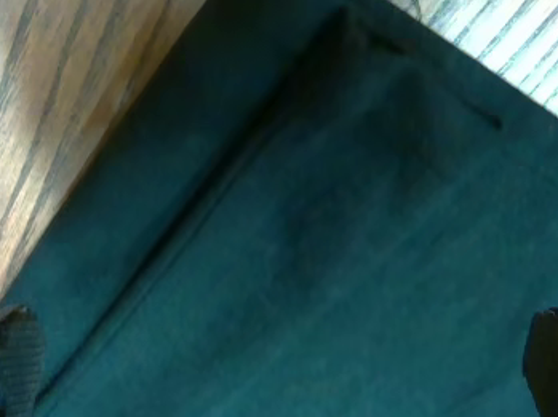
What is the remaining forward travel for the fingers to reach the garment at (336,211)?
[A] 18.8 centimeters
[B] 11.6 centimeters
[C] 7.2 centimeters
Answer:
C
If I wanted my jaws lined up with the garment, how far would I slide sideways?
Answer:
Right: 1.7 centimeters.
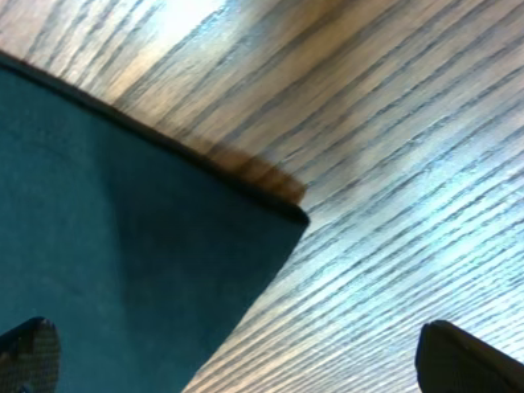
What is the remaining forward travel for the fingers to reach the fabric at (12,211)?
[A] 5.1 centimeters
[B] 1.9 centimeters
[C] 3.1 centimeters
Answer:
A
If I wanted my jaws lined up with the fabric, how far would I slide sideways?
[A] left: 7.3 centimeters
[B] right: 7.3 centimeters
Answer:
A
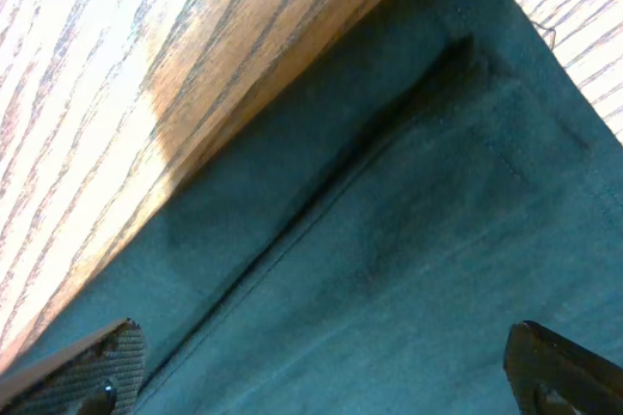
What is the remaining forward travel for the fingers to reach the garment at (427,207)?
[A] 6.9 centimeters
[B] 3.1 centimeters
Answer:
A
If I wanted my jaws lined up with the garment, how far would I slide sideways?
[A] left: 4.1 centimeters
[B] right: 4.1 centimeters
Answer:
B
